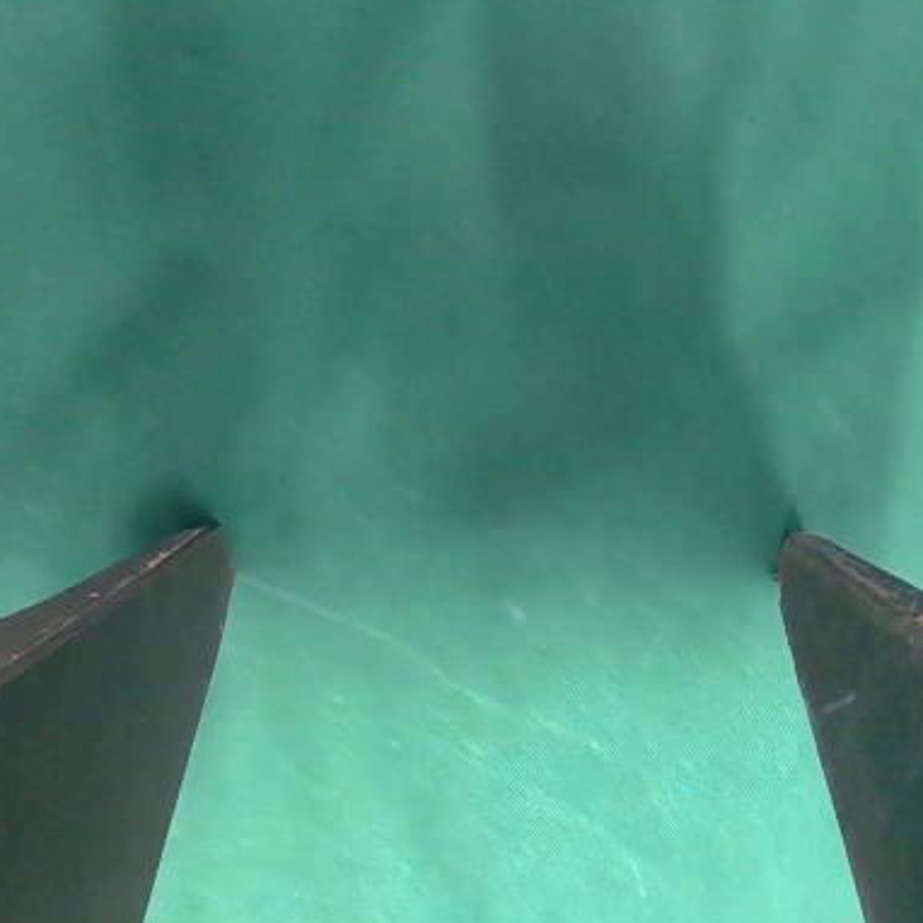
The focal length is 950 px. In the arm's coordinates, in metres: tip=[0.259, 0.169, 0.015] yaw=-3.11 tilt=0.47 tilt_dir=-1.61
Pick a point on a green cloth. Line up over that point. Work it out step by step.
Green cloth: at (486, 225)
Going straight down, the gripper lands at: (498, 548)
Gap right in the image ≈ -0.001 m
Gap up in the image ≈ 0.051 m
Image right, in the arm's axes = (cos(yaw), sin(yaw)) = (cos(-3.11), sin(-3.11)) = (-1.000, -0.032)
Image up, in the arm's axes = (-sin(yaw), cos(yaw)) = (0.032, -1.000)
Move = gap right · image right + gap up · image up = -0.001 · (-1.000, -0.032) + 0.051 · (0.032, -1.000) = (0.003, -0.051) m
New position = tip + move = (0.259, 0.169) + (0.003, -0.051) = (0.262, 0.118) m
Distance to move = √(0.003² + (-0.051)²) = 0.051 m
Lined up before moving (within 0.02 m)? 0.051 ≥ 0.02, so no
